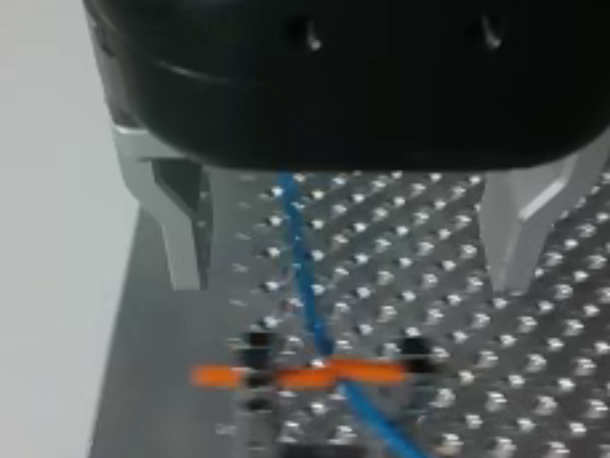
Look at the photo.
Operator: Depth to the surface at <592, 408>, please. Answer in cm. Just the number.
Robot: 32.4
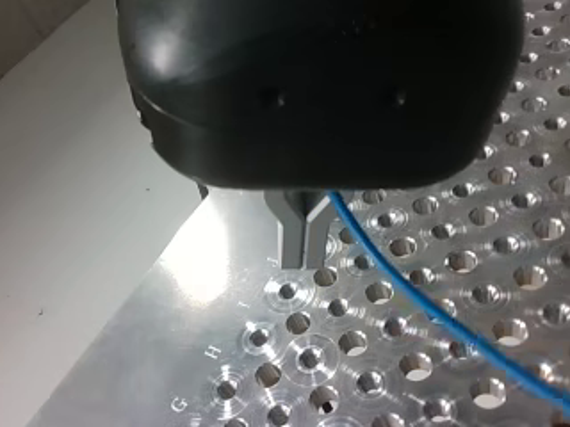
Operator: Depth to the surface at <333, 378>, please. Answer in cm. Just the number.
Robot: 16.3
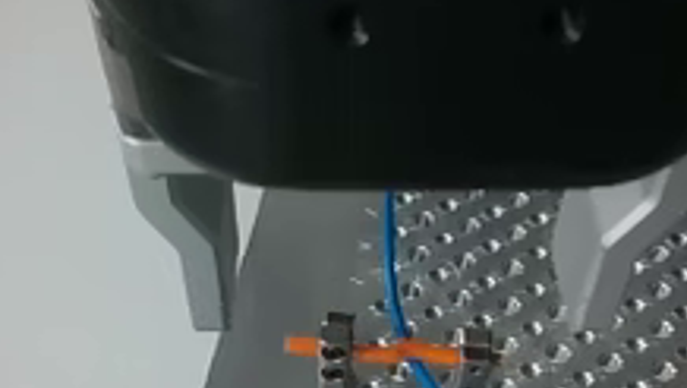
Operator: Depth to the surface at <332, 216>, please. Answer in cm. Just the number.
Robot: 41.7
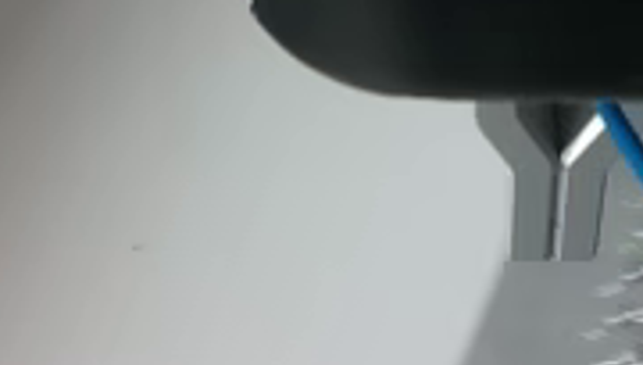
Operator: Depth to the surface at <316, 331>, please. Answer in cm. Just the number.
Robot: 127.1
